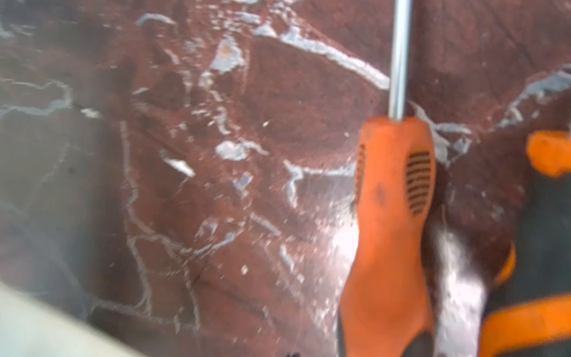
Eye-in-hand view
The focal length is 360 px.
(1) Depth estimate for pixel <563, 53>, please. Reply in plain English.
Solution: That's 77 millimeters.
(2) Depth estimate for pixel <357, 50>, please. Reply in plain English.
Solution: That's 106 millimeters.
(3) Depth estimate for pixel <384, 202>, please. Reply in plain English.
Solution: That's 91 millimeters.
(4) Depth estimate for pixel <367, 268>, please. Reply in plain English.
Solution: That's 100 millimeters.
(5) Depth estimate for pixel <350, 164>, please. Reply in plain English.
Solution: That's 118 millimeters.
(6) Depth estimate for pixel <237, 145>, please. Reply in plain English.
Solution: That's 141 millimeters.
